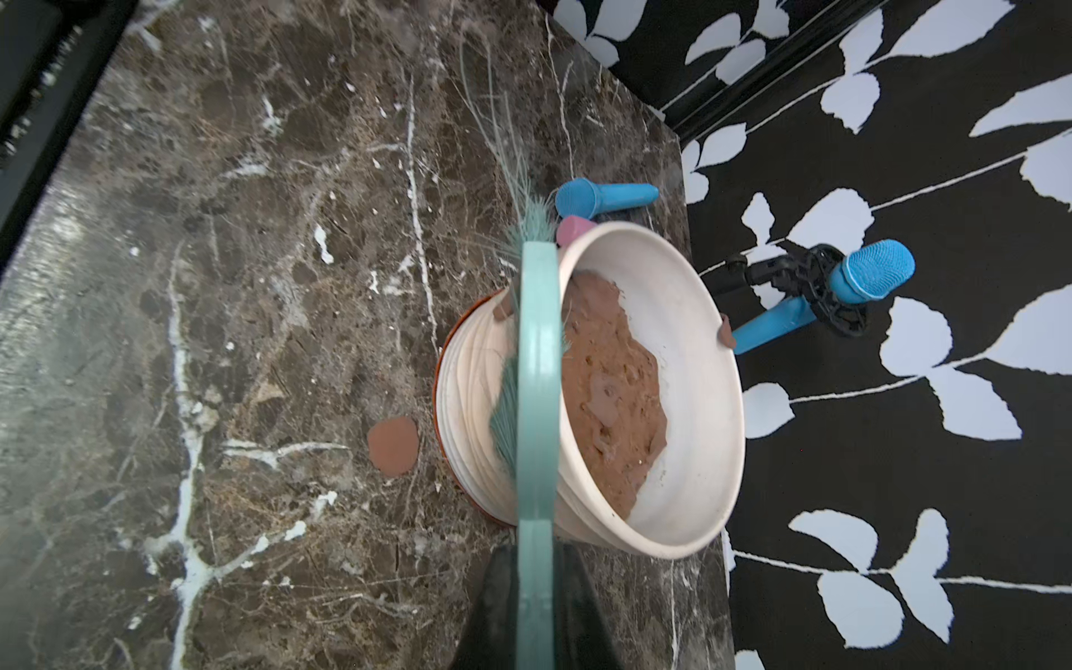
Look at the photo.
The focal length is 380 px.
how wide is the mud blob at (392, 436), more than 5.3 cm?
no
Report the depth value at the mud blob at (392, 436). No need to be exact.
Maybe 29 cm.
